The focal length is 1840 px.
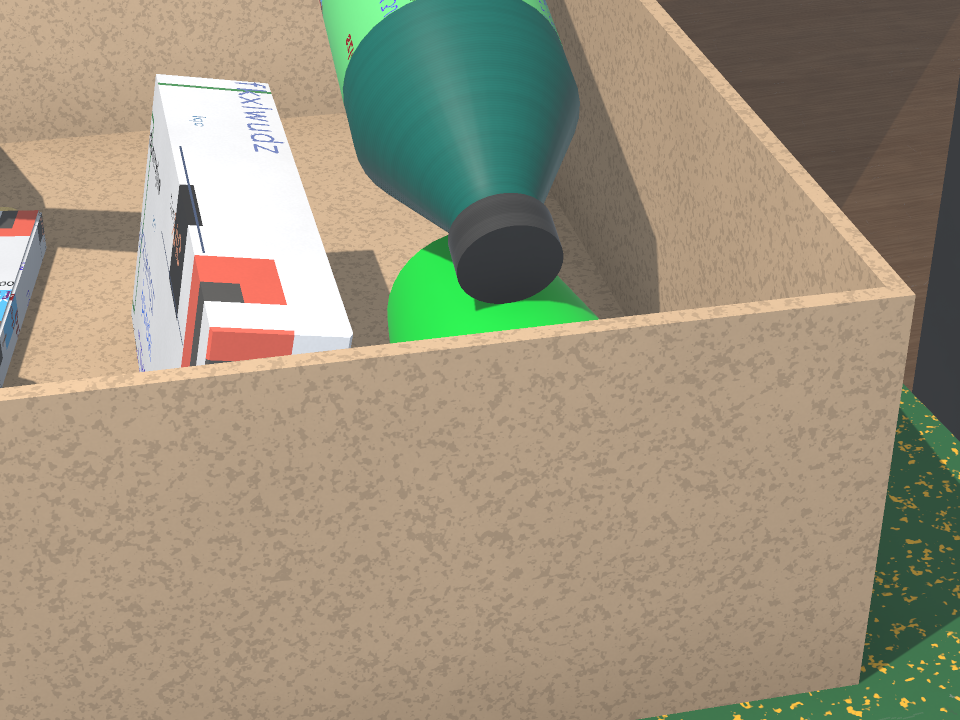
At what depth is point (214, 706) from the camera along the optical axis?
448 millimetres

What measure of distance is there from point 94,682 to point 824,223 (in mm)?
213

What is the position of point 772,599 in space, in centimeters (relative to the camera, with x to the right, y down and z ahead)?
(7.5, 6.1, 47.2)

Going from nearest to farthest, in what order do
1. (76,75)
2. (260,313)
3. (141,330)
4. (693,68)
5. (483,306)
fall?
(260,313) → (483,306) → (693,68) → (141,330) → (76,75)

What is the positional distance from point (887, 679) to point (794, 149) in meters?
2.03

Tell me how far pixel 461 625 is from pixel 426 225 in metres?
0.29

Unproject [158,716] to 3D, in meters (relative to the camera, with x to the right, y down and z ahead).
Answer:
(-0.078, 0.086, 0.445)

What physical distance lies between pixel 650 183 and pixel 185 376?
9.80 inches

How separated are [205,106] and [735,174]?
17.2 centimetres

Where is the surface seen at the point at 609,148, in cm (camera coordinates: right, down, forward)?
(4.6, -7.5, 65.2)

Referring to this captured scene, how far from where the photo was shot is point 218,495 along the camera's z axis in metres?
0.42

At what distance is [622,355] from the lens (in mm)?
422

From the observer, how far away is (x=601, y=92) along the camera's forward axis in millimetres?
653

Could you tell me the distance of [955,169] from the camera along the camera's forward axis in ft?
3.42

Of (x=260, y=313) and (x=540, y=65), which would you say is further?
(x=540, y=65)

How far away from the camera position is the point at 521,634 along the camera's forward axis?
0.46m

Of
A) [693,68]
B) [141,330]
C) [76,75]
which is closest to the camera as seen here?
[693,68]

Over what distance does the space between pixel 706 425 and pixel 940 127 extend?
2200 mm

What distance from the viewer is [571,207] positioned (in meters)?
0.71

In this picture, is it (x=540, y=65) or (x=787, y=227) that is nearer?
(x=787, y=227)

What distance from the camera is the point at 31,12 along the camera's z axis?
752 mm

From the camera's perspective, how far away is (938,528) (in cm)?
55.5

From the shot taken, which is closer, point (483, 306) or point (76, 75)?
point (483, 306)
